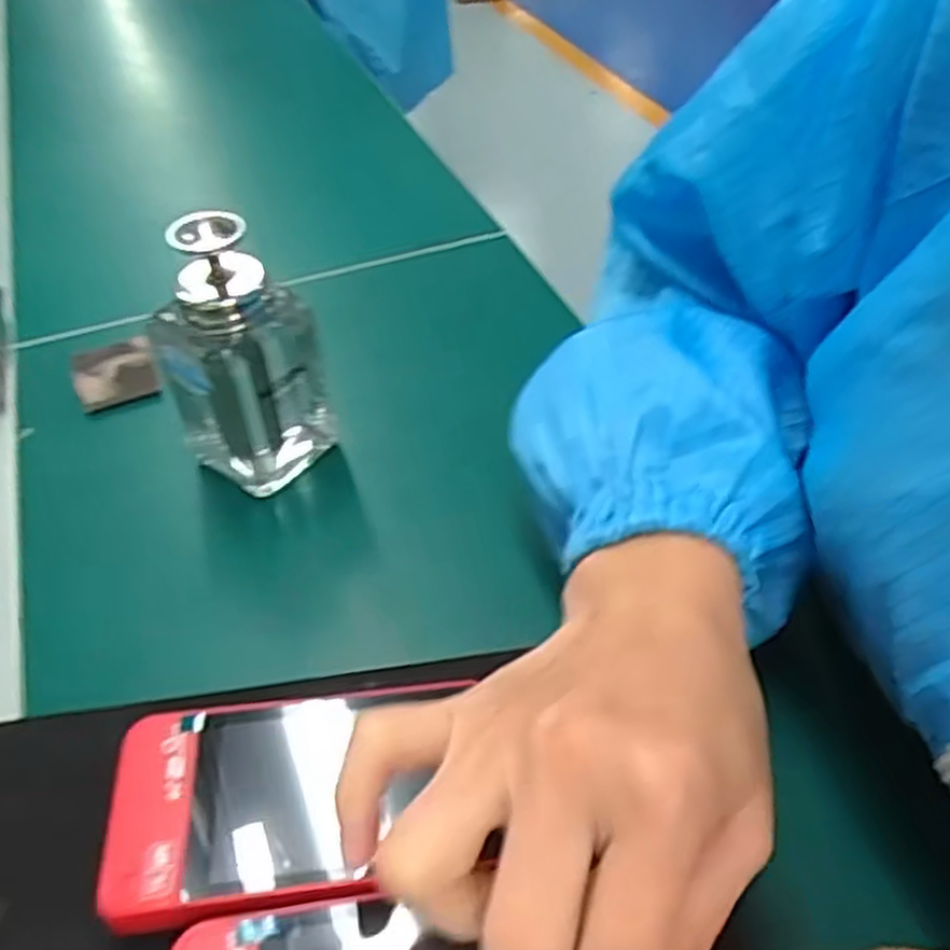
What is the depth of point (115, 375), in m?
0.442
